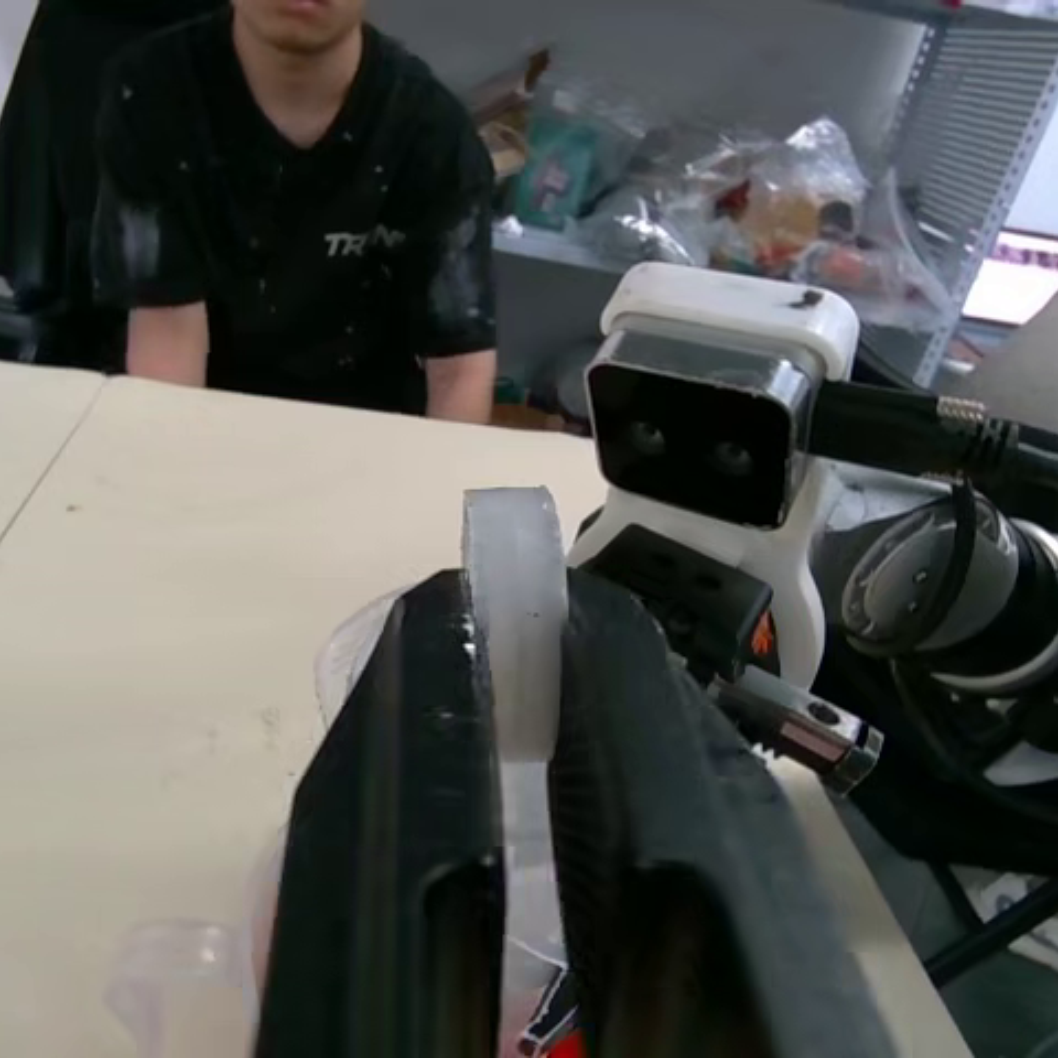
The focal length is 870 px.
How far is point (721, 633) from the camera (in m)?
0.177
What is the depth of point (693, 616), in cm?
18.3
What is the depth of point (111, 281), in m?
0.852
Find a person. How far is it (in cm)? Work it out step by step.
Pixel: (298, 199)
Edge pixels: (95, 211), (490, 211)
Span in the image = 490 − 95 = 395 px
True span ≈ 39.4 cm
Distance from the camera = focal length × true span / span in the image = 870 × 39.4 / 395 = 86.8 cm
